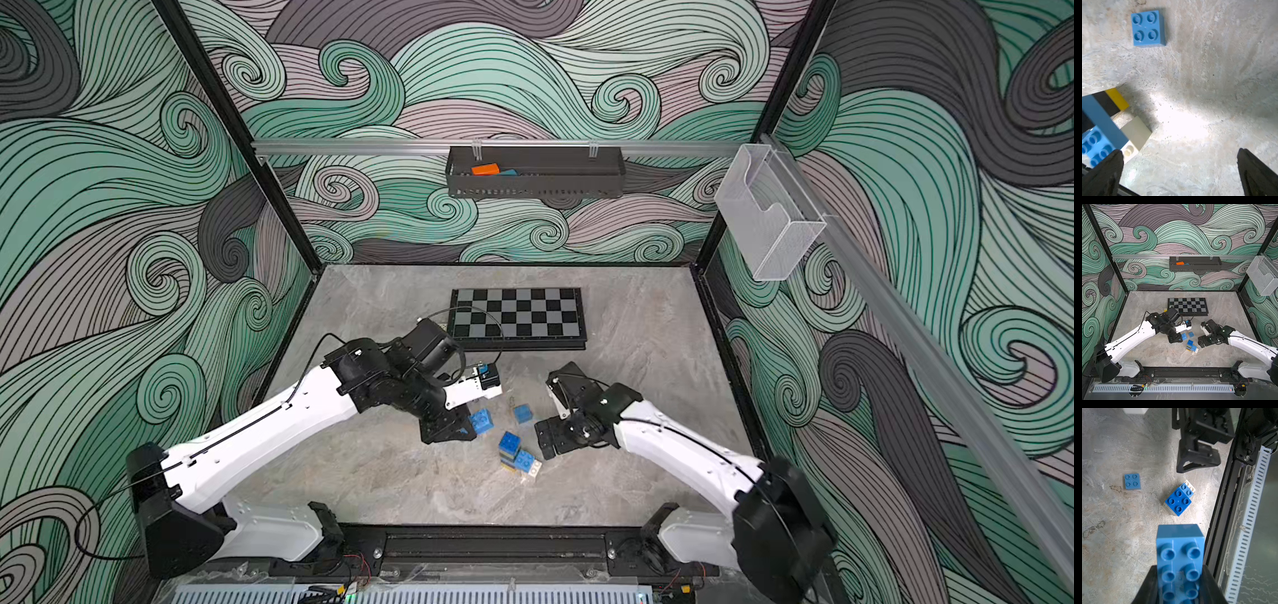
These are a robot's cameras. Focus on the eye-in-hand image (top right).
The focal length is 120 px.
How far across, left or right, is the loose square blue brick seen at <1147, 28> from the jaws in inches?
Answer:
left 1.3 inches
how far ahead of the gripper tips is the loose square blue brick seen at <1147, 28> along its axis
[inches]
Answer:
approximately 3.2 inches
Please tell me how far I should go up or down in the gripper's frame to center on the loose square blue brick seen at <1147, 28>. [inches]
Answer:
up 3.2 inches
